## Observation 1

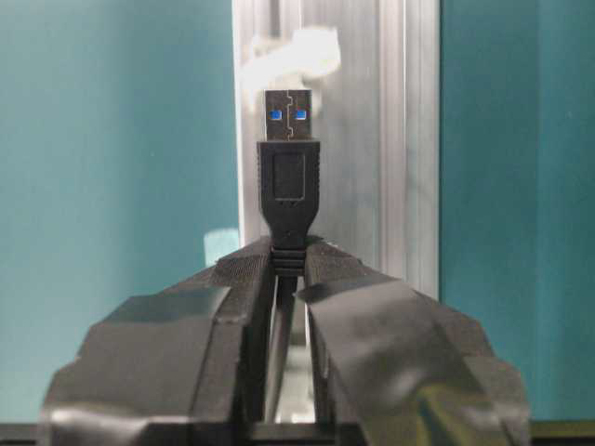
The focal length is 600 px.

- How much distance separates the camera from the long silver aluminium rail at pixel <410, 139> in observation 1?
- From the lens, the long silver aluminium rail at pixel <410, 139> in observation 1 is about 18.3 cm away.
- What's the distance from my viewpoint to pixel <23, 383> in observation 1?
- The depth at pixel <23, 383> in observation 1 is 20.6 cm.
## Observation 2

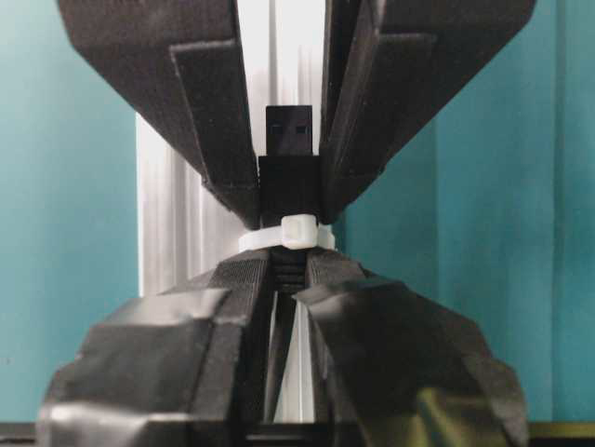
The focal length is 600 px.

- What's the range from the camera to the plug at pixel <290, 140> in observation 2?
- The range from the camera to the plug at pixel <290, 140> in observation 2 is 15.3 cm.
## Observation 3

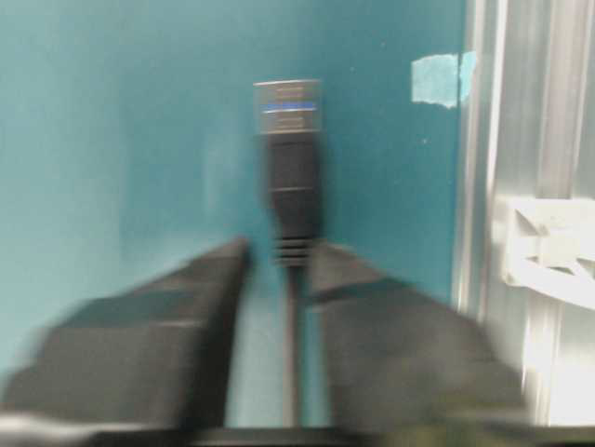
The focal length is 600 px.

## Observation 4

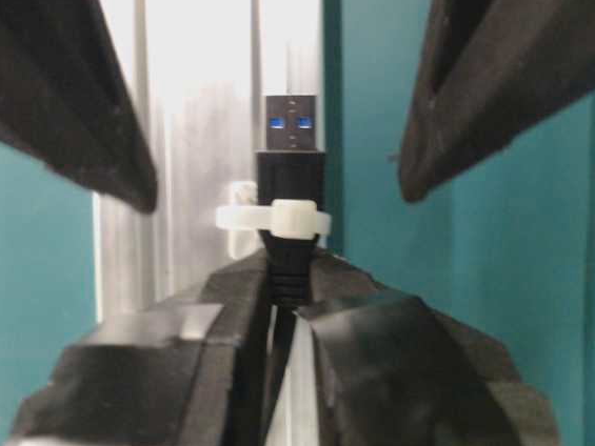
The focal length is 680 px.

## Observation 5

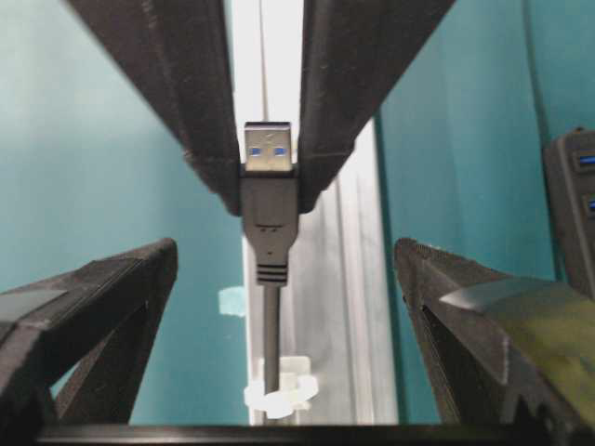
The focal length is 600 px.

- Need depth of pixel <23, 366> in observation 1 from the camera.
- The picture puts pixel <23, 366> in observation 1 at a depth of 20.5 cm.
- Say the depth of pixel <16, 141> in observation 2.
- Pixel <16, 141> in observation 2 appears at a camera distance of 21.0 cm.
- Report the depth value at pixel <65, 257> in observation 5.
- The camera sees pixel <65, 257> in observation 5 at a depth of 27.8 cm.
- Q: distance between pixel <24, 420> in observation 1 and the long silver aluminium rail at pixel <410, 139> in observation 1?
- A string stretched from pixel <24, 420> in observation 1 to the long silver aluminium rail at pixel <410, 139> in observation 1 would measure 16.0 cm.
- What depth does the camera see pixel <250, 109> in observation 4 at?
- Measured from the camera, pixel <250, 109> in observation 4 is 20.2 cm away.
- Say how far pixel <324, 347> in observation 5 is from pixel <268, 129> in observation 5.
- The distance separating pixel <324, 347> in observation 5 and pixel <268, 129> in observation 5 is roughly 13.0 cm.
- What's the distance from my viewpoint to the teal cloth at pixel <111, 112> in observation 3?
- From where the picture was taken, the teal cloth at pixel <111, 112> in observation 3 is about 15.9 cm away.
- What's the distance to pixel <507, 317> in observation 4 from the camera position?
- Seen from the camera, pixel <507, 317> in observation 4 lies at a depth of 22.0 cm.
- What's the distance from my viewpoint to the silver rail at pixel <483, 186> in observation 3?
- The estimated depth of the silver rail at pixel <483, 186> in observation 3 from the camera is 14.8 cm.
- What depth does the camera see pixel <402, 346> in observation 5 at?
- The camera sees pixel <402, 346> in observation 5 at a depth of 27.7 cm.
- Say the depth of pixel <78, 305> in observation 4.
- Relative to the camera, pixel <78, 305> in observation 4 sits at a depth of 20.6 cm.
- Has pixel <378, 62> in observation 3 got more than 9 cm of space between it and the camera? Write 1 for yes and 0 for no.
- 1
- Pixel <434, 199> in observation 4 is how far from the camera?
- Pixel <434, 199> in observation 4 sits 21.6 cm from the camera.
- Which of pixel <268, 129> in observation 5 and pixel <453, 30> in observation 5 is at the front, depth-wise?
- The nearer to the camera, of pixel <268, 129> in observation 5 and pixel <453, 30> in observation 5, is pixel <268, 129> in observation 5.
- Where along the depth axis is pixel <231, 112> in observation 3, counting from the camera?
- Pixel <231, 112> in observation 3 lies at roughly 15.9 cm from the camera.
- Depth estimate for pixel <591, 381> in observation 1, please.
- The distance between the lens and pixel <591, 381> in observation 1 is 22.0 cm.
